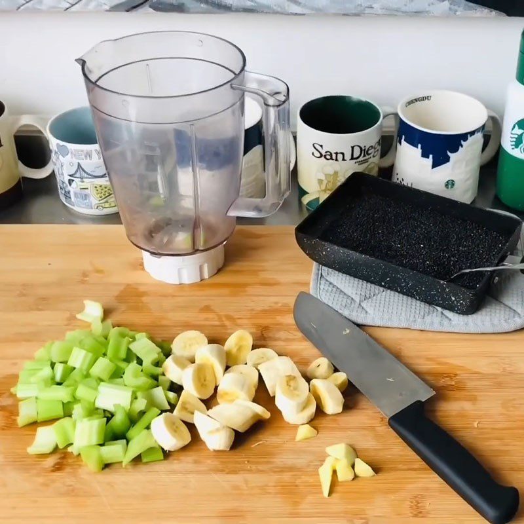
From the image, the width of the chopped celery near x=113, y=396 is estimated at 0.9 inches.
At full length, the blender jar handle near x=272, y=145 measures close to 4.9 inches.
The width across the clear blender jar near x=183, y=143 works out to 6.7 inches.
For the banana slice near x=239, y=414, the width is 1.0 inches.
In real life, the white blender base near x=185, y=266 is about 2.9 inches long.
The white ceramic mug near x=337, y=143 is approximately 3.8 inches in width.
